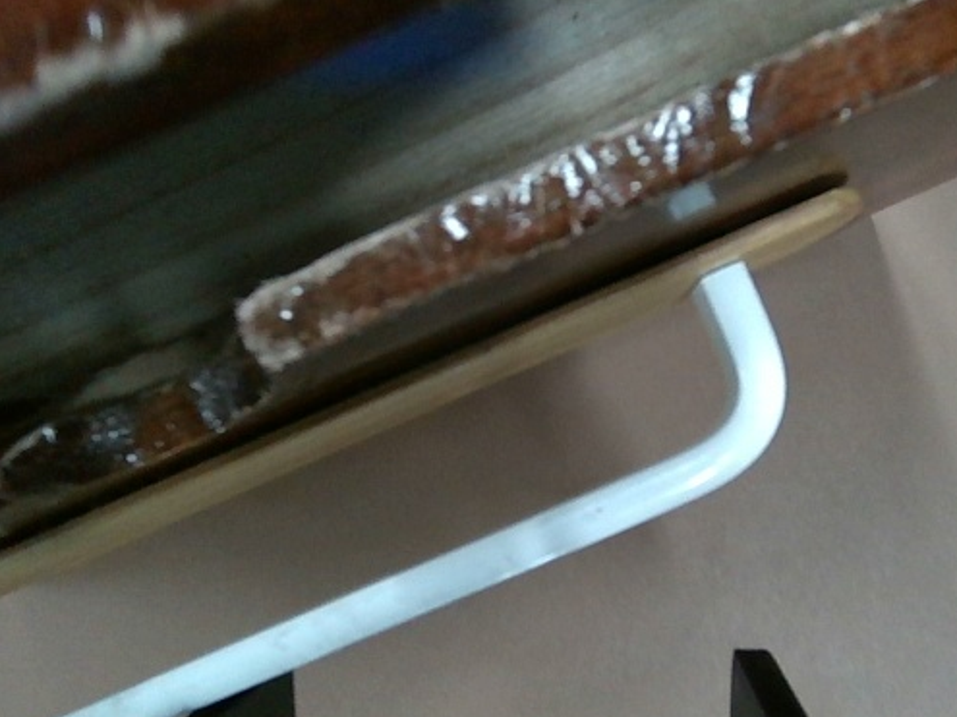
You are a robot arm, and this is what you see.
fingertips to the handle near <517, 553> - 7 cm.
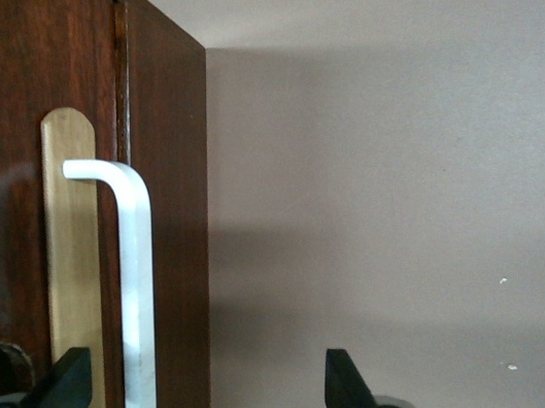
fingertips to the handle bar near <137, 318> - 4 cm.
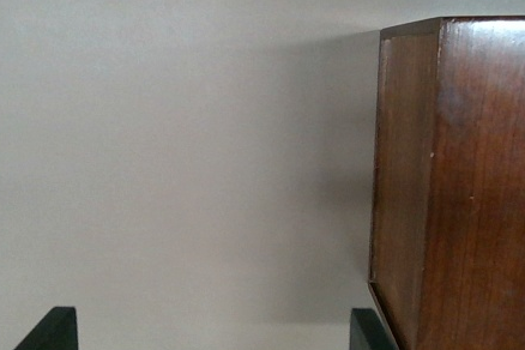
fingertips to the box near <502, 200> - 33 cm.
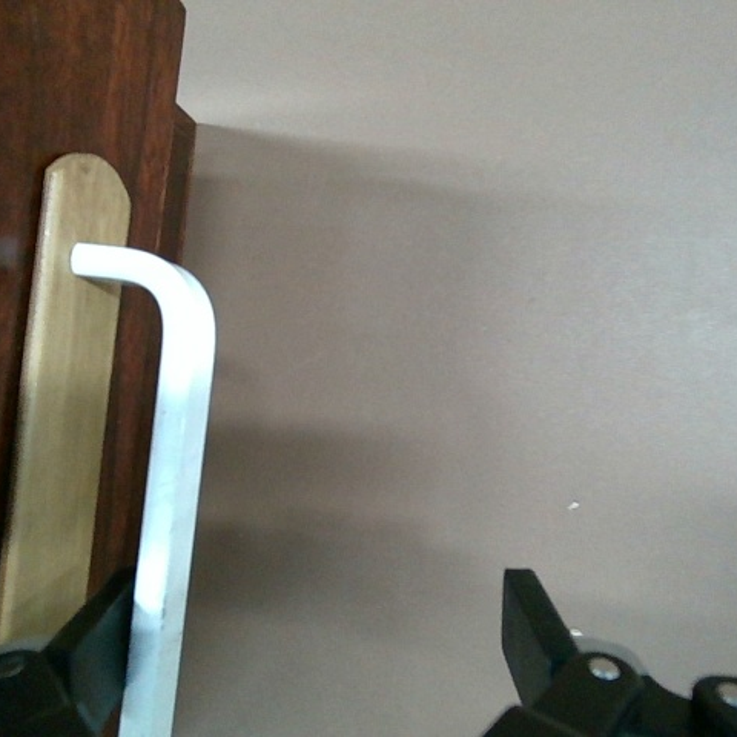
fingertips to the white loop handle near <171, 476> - 6 cm.
